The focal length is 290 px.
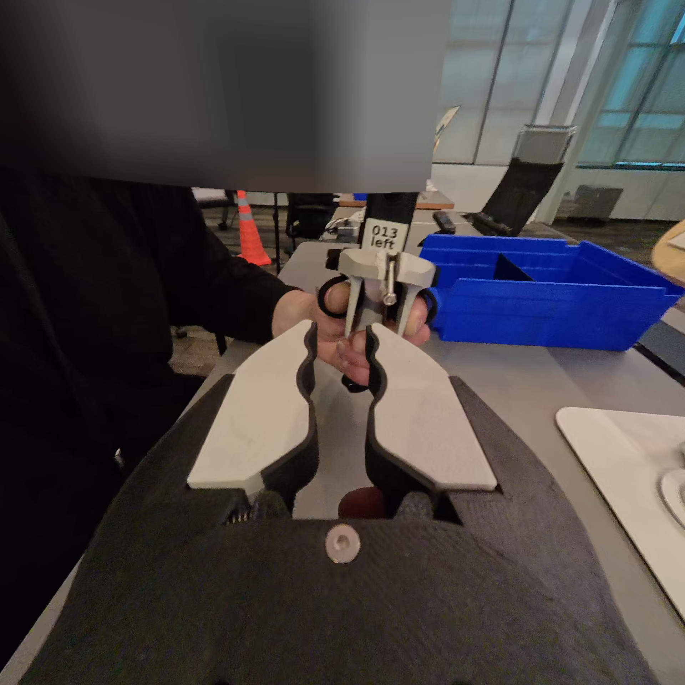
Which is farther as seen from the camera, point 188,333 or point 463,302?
point 188,333

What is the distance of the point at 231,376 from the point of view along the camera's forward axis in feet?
0.308

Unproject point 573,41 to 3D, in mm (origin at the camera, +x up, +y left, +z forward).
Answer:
(3829, -2939, 3661)

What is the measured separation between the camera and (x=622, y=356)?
15.81 inches

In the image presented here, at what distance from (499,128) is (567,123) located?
2.712 ft

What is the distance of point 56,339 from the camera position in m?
0.199

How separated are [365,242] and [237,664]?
282 millimetres

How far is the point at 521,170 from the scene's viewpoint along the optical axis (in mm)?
1281

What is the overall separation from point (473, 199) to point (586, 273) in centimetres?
501.7

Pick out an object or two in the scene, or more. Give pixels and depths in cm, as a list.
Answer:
- orange cone (250, 237): 273.0 cm
- blue bin (548, 296): 36.0 cm
- screw (390, 283): 13.7 cm
- black sleeve (229, 293): 40.2 cm
- white mat (608, 445): 27.6 cm

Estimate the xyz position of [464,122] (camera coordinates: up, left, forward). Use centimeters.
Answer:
(324.3, -179.7, 423.8)

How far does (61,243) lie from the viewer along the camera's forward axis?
0.205 m

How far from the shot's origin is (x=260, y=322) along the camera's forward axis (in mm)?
384

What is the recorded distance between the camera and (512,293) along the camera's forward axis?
1.182 feet

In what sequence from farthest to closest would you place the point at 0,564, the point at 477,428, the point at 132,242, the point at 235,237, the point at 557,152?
the point at 235,237
the point at 557,152
the point at 132,242
the point at 0,564
the point at 477,428

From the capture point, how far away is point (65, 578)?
0.200 meters

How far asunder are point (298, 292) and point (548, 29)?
5.768 metres

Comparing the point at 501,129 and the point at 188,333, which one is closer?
the point at 188,333
